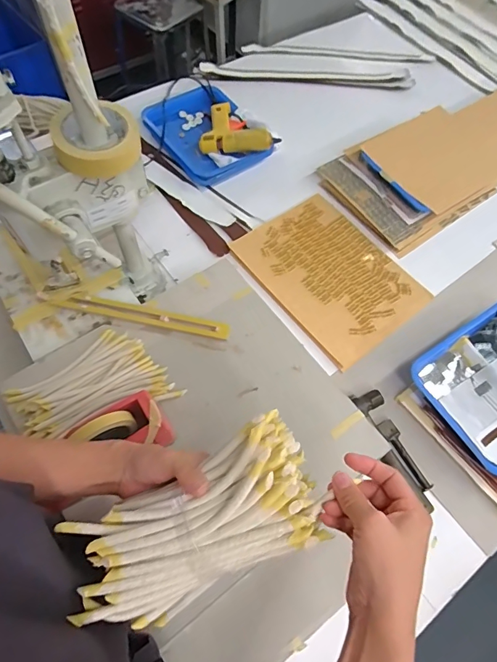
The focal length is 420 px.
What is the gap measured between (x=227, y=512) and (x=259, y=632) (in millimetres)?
302

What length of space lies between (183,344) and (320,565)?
391mm

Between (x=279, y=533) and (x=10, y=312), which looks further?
(x=10, y=312)

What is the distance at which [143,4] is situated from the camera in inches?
63.40

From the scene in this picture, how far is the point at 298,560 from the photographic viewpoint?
0.569m

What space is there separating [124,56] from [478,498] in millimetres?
2069

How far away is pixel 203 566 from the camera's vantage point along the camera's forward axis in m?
0.366

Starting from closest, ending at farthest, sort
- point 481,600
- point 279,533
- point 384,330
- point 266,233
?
point 279,533
point 384,330
point 266,233
point 481,600

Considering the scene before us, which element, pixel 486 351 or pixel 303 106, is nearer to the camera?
pixel 486 351

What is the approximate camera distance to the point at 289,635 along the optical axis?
547mm

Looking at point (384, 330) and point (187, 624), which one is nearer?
point (187, 624)

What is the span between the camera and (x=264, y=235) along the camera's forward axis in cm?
87.9

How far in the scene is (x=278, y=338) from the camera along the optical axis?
28.19 inches

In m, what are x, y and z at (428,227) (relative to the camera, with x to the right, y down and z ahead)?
(0.392, -0.225, 0.909)

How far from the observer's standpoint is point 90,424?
52.3 centimetres

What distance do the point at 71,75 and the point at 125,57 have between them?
1.707 meters

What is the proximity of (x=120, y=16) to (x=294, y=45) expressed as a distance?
0.823 meters

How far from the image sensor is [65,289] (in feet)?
2.400

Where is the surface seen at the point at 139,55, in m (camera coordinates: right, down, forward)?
(-0.497, -1.258, 1.905)

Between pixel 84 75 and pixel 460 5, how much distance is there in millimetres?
1387

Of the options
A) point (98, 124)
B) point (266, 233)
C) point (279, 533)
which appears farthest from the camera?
point (266, 233)

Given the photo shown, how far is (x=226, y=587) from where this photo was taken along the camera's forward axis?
556 mm

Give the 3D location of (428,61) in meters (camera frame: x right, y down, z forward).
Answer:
(0.511, -0.765, 1.185)
